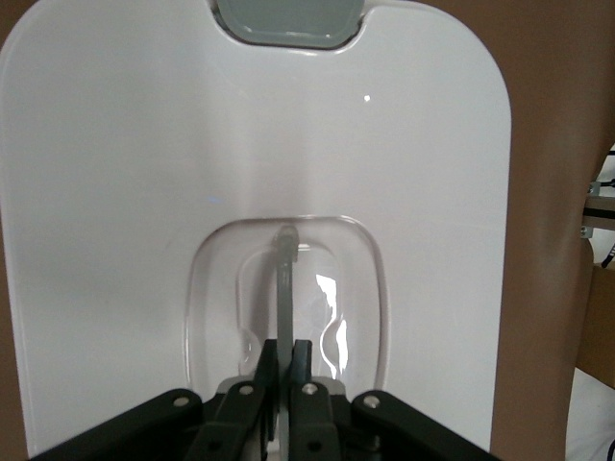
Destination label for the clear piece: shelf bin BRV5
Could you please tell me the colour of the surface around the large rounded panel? Brown
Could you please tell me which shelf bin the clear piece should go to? BRV5
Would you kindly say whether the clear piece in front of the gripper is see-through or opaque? See-through
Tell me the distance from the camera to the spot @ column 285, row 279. about 20.7 cm
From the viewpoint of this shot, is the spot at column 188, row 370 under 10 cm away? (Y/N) N
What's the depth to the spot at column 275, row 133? about 24.1 cm
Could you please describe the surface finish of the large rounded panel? It is smooth, plain and glossy, with a few light reflections.
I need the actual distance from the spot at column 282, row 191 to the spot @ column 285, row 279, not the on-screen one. about 6.6 cm
